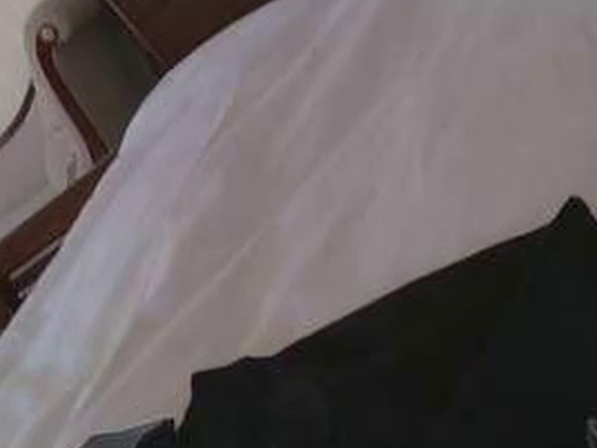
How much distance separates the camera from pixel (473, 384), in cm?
28.3 cm
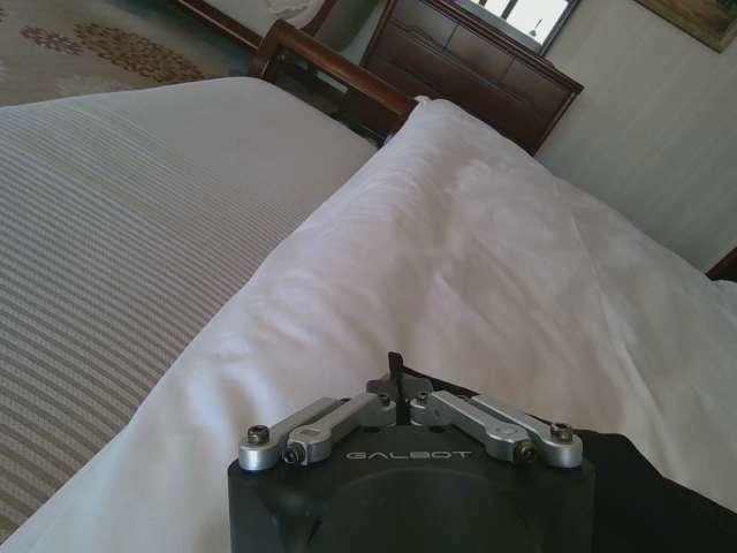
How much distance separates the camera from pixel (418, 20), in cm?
245.1 cm
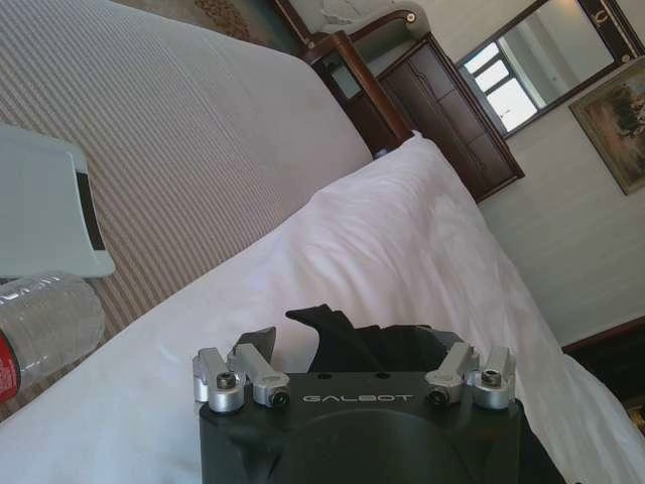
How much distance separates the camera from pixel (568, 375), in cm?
104.9 cm
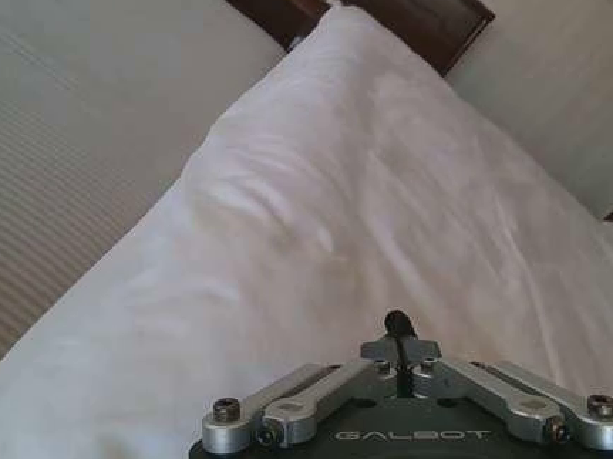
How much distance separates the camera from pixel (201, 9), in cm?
124.0 cm
